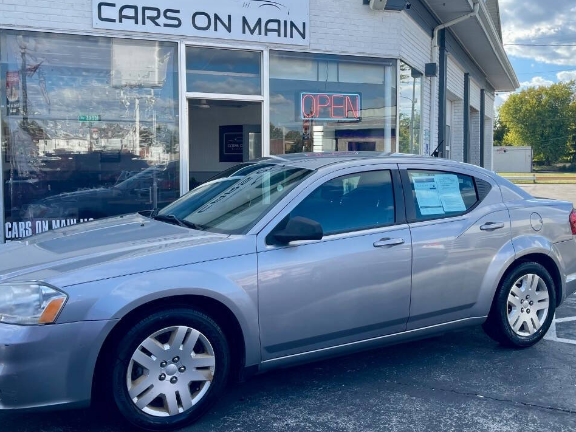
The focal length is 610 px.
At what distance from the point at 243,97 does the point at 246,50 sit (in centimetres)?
65

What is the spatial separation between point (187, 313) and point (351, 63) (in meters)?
6.39

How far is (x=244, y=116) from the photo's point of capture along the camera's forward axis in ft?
45.1

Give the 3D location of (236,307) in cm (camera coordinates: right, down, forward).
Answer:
(-30, 54, 363)

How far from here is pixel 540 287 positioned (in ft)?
16.3

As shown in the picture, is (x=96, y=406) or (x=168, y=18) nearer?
(x=96, y=406)

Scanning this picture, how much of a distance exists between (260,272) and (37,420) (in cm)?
163

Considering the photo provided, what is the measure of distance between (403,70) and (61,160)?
545 centimetres

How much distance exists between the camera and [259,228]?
3.85m

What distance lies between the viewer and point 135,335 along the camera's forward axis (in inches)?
134

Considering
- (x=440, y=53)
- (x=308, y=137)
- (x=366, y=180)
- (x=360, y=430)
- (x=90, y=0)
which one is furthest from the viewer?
(x=440, y=53)

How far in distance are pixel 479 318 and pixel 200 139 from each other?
10732mm

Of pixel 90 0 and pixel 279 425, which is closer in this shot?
pixel 279 425

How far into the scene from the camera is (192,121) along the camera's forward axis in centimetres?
1442

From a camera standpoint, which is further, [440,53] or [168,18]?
[440,53]

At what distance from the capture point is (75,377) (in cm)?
330

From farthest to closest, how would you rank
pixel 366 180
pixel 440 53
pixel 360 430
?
pixel 440 53, pixel 366 180, pixel 360 430

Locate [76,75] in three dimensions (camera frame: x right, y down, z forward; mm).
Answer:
(-2646, -1764, 7605)

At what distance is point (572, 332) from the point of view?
560cm

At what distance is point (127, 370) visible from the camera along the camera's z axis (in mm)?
3409

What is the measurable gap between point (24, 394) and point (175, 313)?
2.81 feet

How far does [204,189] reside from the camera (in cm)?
495

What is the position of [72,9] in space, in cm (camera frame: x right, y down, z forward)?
(-262, -251, 735)
